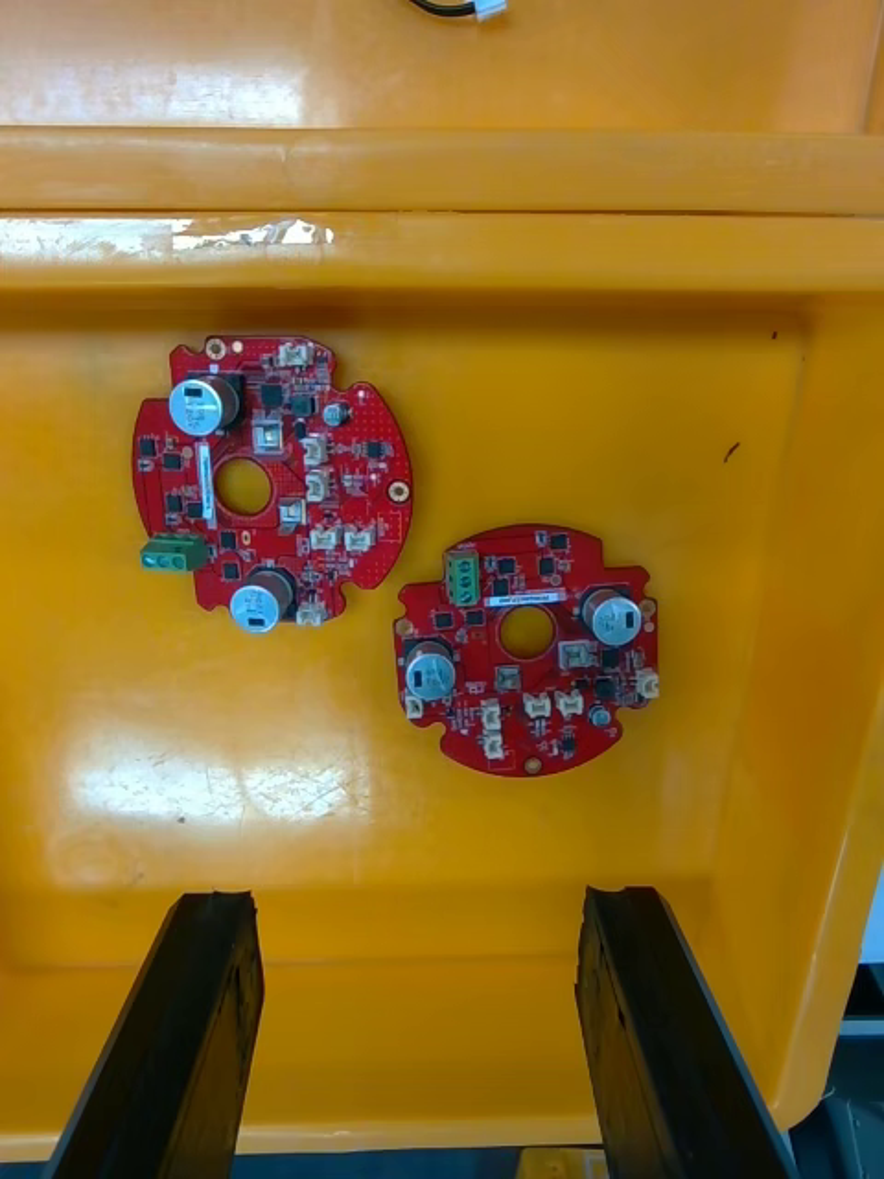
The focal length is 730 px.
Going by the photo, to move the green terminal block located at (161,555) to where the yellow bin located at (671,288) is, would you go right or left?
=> right
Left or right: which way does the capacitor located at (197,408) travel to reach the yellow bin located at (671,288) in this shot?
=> right
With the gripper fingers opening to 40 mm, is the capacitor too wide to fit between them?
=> Nope.
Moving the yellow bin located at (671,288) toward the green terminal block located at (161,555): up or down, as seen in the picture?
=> down
